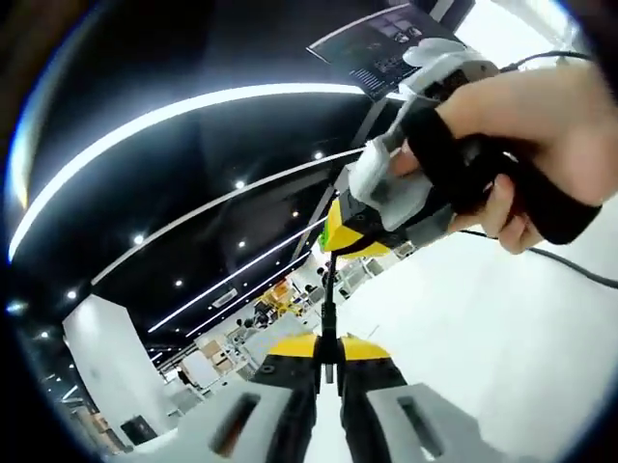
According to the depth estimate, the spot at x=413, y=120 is 8.4 cm from the camera.
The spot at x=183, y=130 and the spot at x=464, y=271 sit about 240.2 cm from each other.
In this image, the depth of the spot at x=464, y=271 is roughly 29.9 cm.
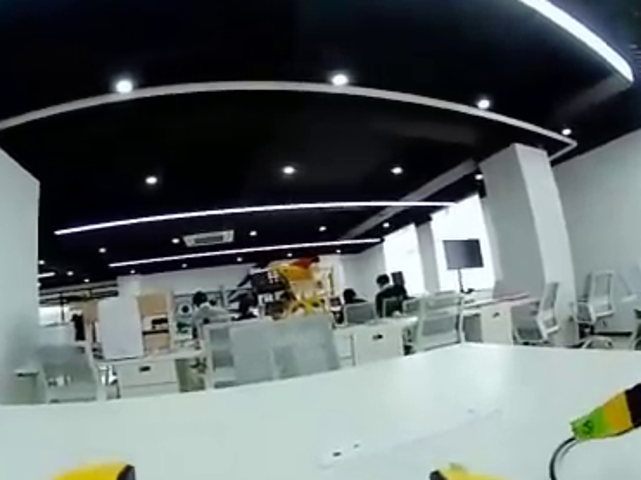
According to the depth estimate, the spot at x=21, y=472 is 30.3 cm from the camera.
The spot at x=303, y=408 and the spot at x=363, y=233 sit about 519.1 cm from each other.
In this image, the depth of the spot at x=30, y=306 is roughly 233.7 cm.
